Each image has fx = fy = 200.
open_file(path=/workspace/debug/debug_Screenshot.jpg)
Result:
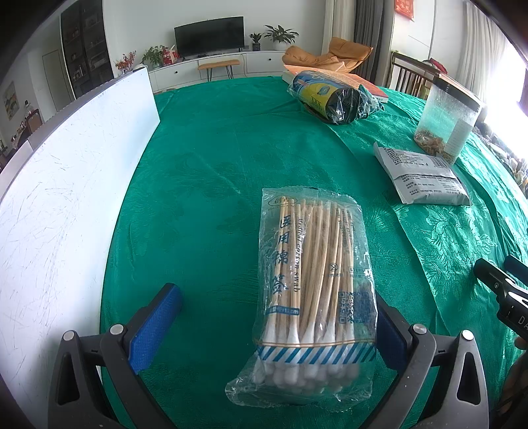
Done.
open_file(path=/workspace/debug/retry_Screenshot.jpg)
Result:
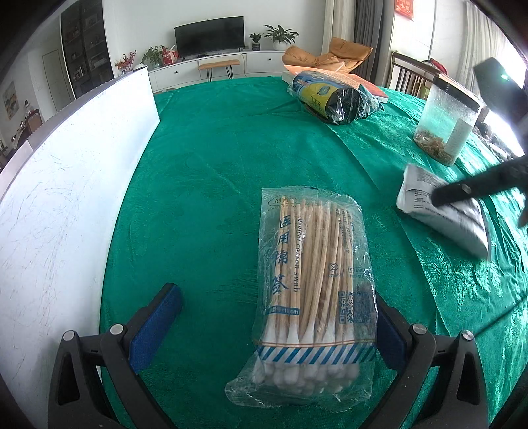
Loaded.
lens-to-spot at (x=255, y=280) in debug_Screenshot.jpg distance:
12 cm
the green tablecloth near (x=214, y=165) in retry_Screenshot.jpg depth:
19 cm
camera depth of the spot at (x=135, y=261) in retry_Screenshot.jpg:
13 cm
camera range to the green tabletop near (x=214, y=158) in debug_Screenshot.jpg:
20 cm
